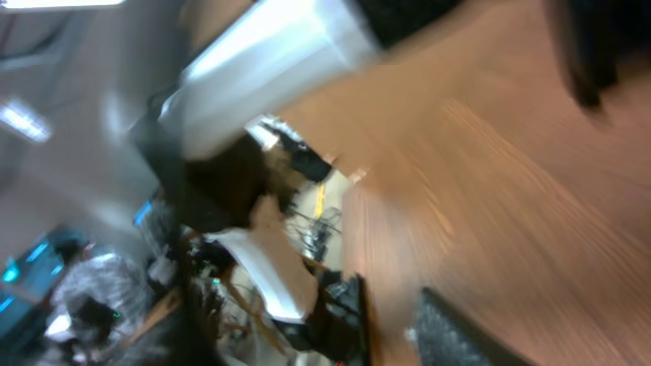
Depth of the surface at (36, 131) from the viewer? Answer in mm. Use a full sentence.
The surface at (36, 131) lies at roughly 3821 millimeters from the camera.

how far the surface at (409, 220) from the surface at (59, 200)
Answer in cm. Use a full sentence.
The direct distance between the surface at (409, 220) and the surface at (59, 200) works out to 511.8 centimeters.

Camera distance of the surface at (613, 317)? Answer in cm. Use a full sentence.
Measured from the camera, the surface at (613, 317) is 31.3 centimeters away.

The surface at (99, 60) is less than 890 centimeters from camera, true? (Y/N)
Y

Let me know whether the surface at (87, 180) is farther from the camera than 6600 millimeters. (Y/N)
N

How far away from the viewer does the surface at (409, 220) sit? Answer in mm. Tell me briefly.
The depth of the surface at (409, 220) is 662 millimeters.

